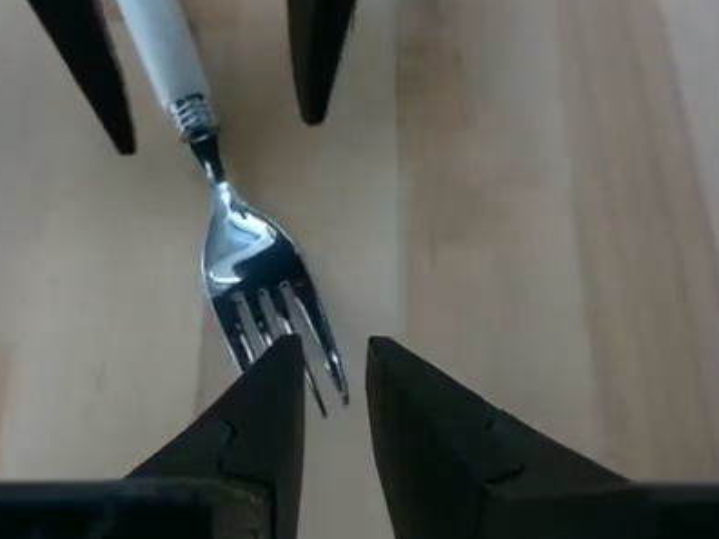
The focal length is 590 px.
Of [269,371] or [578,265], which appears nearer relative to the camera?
[269,371]

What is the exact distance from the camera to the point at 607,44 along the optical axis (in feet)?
0.555

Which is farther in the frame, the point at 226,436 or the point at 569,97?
the point at 569,97

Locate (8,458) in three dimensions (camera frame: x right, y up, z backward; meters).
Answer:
(-0.078, -0.042, -0.122)

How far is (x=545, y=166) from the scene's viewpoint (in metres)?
0.156

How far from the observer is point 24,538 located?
0.108 ft

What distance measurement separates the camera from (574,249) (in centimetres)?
15.0

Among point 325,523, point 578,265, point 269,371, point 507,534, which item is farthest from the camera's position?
point 578,265

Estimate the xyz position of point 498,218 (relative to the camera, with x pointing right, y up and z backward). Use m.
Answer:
(0.034, 0.013, -0.151)

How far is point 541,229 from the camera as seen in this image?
15.1 cm

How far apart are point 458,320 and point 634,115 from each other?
75mm

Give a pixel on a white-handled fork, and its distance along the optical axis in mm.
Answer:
(224, 235), 142 mm

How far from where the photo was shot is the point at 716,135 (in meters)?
0.164

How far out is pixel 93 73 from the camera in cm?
11.5

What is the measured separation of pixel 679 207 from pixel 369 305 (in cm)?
8.2

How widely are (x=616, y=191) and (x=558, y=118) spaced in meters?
0.024

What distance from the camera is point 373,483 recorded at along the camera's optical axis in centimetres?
13.0

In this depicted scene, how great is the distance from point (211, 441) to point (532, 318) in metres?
0.098
